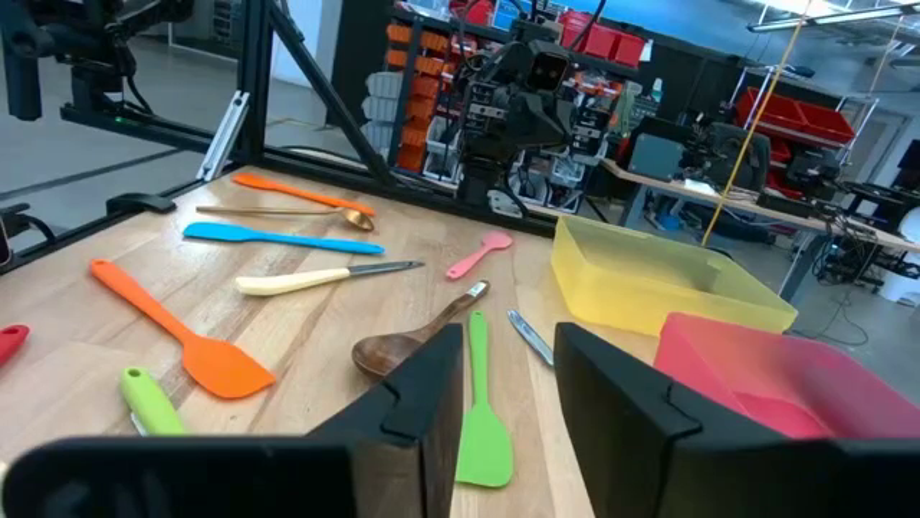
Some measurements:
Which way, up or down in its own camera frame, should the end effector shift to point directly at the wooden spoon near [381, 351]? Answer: down
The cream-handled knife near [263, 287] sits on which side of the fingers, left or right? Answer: left
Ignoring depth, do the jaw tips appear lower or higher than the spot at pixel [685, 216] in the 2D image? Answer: lower
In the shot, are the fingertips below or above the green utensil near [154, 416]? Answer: above
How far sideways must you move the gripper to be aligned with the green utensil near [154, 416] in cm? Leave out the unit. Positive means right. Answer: -18.4
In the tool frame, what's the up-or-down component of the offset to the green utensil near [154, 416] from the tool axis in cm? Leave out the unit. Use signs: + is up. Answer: -11.7
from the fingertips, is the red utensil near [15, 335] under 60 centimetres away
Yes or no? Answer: yes
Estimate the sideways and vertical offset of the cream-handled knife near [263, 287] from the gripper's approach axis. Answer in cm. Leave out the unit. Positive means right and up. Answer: [-18.5, -10.7]
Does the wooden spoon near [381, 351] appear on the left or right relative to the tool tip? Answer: left
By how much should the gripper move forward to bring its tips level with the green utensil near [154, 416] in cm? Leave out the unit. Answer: 11.4
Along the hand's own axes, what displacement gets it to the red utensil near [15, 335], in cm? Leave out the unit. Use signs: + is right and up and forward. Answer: [-28.9, -8.8, 15.3]
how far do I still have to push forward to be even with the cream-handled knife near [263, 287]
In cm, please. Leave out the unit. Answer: 27.1
